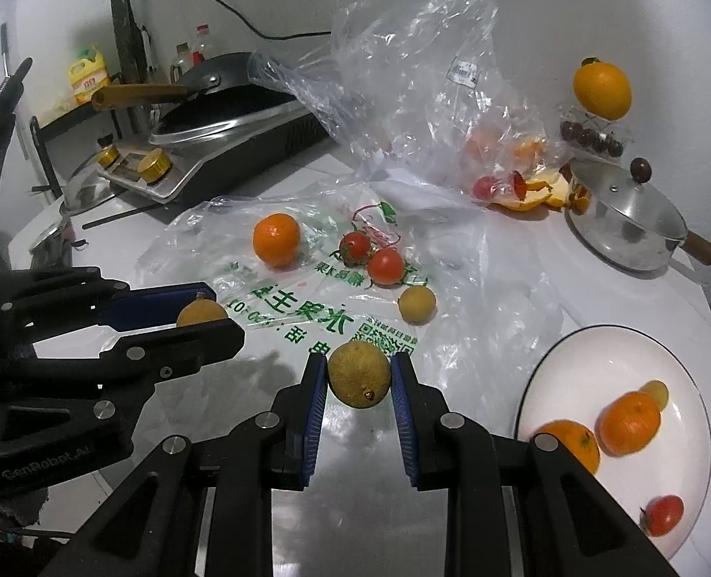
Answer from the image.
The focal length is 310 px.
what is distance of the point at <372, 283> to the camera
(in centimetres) The point at <372, 283> sits about 25 cm away.
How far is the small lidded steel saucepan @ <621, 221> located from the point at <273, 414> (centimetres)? The distance is about 33 cm.
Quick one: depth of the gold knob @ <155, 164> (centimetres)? 26 cm from the camera.
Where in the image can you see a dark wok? <220, 82>
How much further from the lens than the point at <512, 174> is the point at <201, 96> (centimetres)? Roughly 9 cm farther from the camera.
